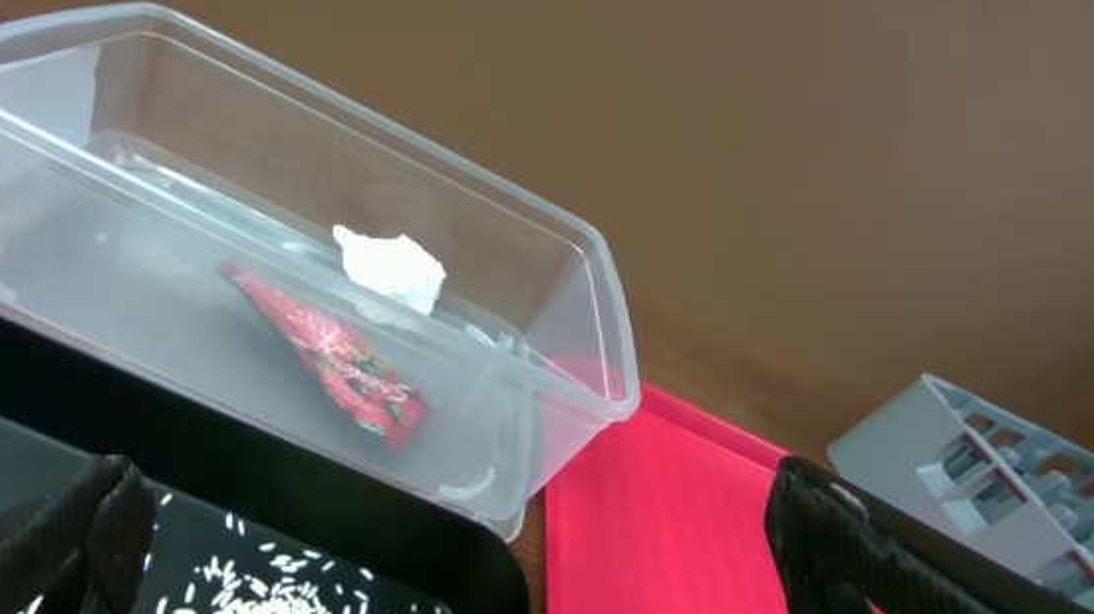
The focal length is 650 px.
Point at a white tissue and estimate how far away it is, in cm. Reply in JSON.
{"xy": [390, 267], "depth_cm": 37.7}
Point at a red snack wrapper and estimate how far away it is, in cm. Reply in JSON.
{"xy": [372, 396], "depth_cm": 28.1}
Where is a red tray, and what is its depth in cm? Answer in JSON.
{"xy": [660, 555], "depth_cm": 35.0}
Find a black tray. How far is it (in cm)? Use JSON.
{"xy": [14, 406], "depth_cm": 24.5}
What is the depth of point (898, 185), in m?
0.596
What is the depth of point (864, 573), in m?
0.072
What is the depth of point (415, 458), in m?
0.291
